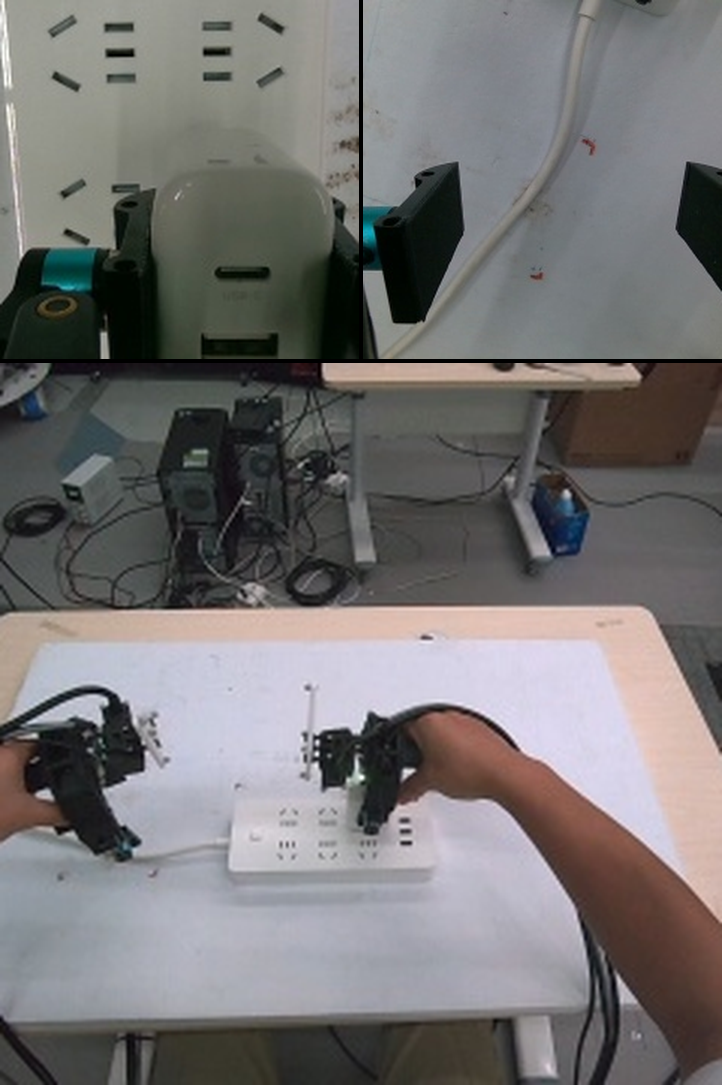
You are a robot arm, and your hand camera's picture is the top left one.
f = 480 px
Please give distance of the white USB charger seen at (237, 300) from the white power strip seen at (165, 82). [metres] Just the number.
0.066

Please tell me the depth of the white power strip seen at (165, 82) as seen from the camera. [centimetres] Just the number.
12.6

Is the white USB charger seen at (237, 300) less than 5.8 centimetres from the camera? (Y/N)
N.

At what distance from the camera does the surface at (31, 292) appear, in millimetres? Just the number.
81

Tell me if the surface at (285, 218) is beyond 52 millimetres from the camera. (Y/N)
Y.

